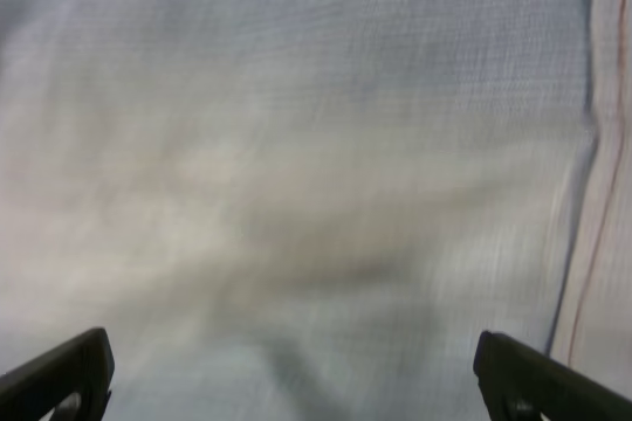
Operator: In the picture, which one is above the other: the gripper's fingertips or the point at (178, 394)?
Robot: The gripper's fingertips
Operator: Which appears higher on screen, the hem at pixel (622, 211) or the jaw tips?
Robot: The hem at pixel (622, 211)
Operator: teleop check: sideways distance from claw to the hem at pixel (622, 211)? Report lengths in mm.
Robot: Right: 91mm
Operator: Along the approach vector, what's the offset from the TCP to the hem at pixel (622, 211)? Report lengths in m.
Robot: About 0.026m
